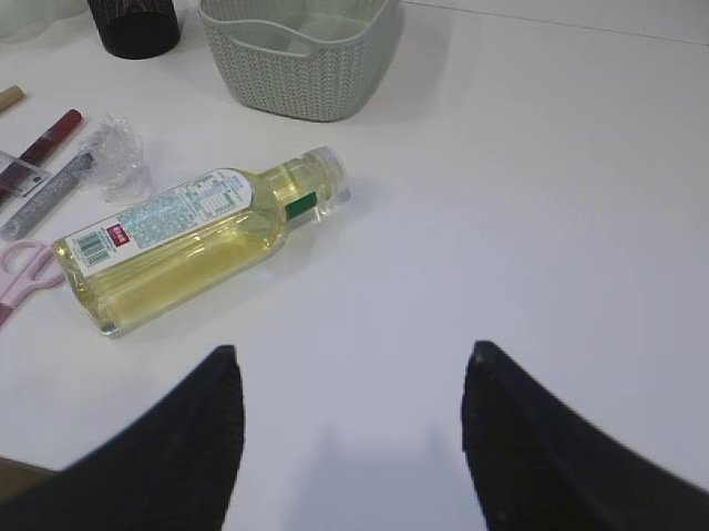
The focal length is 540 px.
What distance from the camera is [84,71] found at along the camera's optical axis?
54.6cm

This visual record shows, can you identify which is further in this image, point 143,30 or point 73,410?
point 143,30

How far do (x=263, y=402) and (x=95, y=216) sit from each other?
21.1cm

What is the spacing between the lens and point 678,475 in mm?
325

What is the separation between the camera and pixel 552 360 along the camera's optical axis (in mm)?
368

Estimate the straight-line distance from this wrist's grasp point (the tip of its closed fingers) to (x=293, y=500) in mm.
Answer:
228

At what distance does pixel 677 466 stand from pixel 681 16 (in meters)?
0.537

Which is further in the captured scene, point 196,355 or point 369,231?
point 369,231

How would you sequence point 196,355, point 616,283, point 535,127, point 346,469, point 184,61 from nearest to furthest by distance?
point 346,469 < point 196,355 < point 616,283 < point 535,127 < point 184,61

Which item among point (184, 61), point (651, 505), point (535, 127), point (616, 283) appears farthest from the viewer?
point (184, 61)

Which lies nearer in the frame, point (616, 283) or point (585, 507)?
point (585, 507)

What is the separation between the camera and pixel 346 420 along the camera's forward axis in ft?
1.114

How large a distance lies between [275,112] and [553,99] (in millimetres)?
272

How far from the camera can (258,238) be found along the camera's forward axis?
385 millimetres

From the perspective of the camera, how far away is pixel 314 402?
0.346m

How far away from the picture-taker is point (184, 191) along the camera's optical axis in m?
0.368

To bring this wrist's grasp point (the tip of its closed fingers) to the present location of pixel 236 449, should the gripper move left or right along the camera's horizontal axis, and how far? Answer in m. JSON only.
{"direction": "left", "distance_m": 0.023}

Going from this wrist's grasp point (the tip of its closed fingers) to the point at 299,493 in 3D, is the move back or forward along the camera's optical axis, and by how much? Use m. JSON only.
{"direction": "forward", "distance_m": 0.193}

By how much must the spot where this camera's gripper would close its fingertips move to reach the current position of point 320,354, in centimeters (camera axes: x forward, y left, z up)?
(24.5, 2.3, -4.9)

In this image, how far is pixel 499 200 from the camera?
0.454 m

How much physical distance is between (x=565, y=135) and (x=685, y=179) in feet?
0.348

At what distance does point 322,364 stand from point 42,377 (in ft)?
0.587

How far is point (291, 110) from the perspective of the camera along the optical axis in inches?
19.91

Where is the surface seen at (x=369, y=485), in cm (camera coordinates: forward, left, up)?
(31.8, -0.7, -14.0)

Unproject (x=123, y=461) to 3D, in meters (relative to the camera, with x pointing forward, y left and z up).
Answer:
(0.075, 0.032, -0.030)

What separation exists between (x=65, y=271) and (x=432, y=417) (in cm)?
24.0

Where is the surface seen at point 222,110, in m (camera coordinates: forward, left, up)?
(0.518, 0.128, 0.128)
